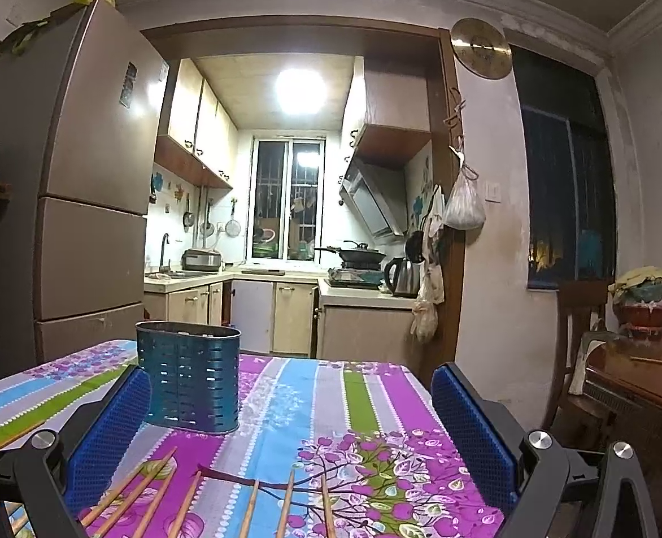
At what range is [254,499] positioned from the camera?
287 mm

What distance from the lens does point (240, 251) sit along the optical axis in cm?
353.3

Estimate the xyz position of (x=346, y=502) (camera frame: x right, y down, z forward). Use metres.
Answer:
(0.023, 0.236, 0.296)

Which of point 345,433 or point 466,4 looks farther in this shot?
point 466,4

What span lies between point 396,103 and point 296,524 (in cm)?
184.5

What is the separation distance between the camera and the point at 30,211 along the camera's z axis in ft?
2.28

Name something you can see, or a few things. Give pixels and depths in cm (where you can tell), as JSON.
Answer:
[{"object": "holder", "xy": [190, 371], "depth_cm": 41.3}, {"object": "wooden chair", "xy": [578, 332], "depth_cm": 140.5}, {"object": "dark side table", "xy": [657, 388]}, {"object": "chopsticks", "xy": [245, 529], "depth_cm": 24.0}]

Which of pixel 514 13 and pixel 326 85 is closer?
pixel 514 13

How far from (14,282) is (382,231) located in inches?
92.09

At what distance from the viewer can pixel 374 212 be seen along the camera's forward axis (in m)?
2.57

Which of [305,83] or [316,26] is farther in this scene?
[305,83]

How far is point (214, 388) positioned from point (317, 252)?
3.28m

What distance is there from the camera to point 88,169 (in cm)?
84.9

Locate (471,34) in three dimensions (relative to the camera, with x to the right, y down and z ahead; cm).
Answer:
(75.8, -117.4, 137.6)

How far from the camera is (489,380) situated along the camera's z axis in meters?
1.44

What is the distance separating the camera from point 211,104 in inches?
97.95

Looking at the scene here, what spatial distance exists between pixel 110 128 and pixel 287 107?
2.29m

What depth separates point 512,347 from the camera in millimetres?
1446
